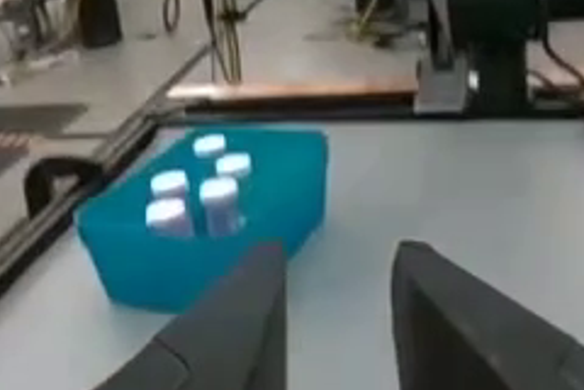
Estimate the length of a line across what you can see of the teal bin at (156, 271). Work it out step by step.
Real size: about 19.5 cm
Edges: (96, 266), (327, 151)
Size in the image = sqrt((327 - 96)^2 + (266 - 151)^2) = 258 px
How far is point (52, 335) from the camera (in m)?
0.532
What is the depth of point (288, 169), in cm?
58.8
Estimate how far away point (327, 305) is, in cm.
51.0
